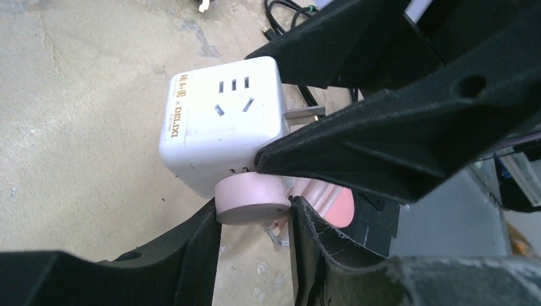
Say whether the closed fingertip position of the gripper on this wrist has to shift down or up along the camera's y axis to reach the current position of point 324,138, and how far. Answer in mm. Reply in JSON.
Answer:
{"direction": "up", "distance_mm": 31}

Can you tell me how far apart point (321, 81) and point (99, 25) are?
0.22m

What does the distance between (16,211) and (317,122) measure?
196mm

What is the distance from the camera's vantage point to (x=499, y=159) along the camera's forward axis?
1.12 m

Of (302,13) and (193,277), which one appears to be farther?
(302,13)

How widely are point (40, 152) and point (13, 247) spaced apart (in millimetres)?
63

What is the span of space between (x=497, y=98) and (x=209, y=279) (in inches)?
4.37

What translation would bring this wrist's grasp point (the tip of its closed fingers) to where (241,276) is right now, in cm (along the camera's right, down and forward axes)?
(-2.2, 8.6, 9.8)

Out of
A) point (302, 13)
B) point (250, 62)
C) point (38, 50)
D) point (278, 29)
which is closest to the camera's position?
point (250, 62)

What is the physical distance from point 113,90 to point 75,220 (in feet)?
0.37

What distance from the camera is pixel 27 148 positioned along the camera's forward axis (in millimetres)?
186

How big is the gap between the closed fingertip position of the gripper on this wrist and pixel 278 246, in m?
0.14

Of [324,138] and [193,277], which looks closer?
[193,277]

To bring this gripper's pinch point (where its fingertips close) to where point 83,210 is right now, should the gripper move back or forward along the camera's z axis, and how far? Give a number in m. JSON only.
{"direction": "forward", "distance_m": 0.045}

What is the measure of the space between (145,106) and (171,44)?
89 mm

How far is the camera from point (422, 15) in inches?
5.49

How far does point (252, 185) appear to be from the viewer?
0.381ft

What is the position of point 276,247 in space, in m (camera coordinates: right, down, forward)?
(0.002, 0.091, 0.271)

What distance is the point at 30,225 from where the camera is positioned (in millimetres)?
172

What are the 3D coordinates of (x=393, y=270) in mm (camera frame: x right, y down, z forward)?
(17, 16, 39)

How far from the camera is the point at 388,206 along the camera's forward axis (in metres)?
0.43

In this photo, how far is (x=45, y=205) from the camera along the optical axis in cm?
18.0

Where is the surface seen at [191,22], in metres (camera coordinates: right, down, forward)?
(-0.100, -0.160, 0.328)

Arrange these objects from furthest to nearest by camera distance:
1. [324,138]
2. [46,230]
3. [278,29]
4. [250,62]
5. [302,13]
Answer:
[302,13] > [278,29] > [46,230] > [250,62] > [324,138]

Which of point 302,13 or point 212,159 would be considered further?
point 302,13

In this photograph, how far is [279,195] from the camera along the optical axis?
120mm

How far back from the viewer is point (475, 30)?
0.370ft
